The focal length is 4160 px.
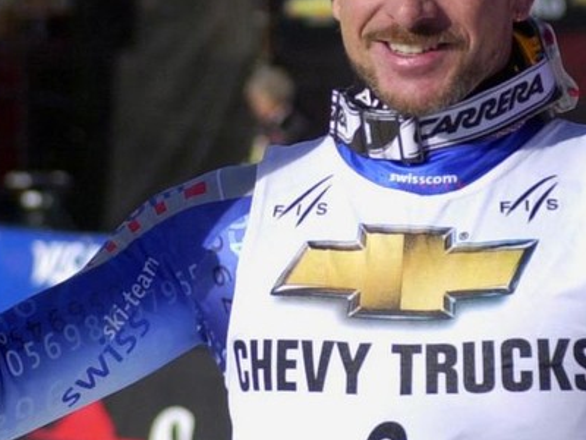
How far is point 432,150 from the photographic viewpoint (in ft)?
19.9

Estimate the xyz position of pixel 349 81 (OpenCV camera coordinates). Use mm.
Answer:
(293, -720, 21617)

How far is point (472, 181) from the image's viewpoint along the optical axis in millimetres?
6070

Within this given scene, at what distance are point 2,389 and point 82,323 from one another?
18 cm

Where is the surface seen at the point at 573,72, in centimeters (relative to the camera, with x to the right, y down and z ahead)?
(146, -77, 2161)

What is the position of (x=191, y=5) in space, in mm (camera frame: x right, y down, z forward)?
(-621, -1308, 25345)

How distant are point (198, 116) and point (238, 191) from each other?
19.0 m

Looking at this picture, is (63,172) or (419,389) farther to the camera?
(63,172)

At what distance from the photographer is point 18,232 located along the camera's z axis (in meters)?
15.0

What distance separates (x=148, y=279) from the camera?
639cm

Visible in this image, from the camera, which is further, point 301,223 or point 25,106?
point 25,106

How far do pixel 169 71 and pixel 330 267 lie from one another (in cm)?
1965

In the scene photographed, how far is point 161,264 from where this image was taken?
640cm

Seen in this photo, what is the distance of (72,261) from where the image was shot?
47.2 feet

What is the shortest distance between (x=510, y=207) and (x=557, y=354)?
322 mm

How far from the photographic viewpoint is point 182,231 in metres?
6.39

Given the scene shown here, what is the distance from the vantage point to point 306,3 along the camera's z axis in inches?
875

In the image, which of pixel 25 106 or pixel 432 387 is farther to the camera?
pixel 25 106

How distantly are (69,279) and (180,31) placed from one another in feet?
62.4

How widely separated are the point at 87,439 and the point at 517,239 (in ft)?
19.1

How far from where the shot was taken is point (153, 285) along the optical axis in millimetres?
6393
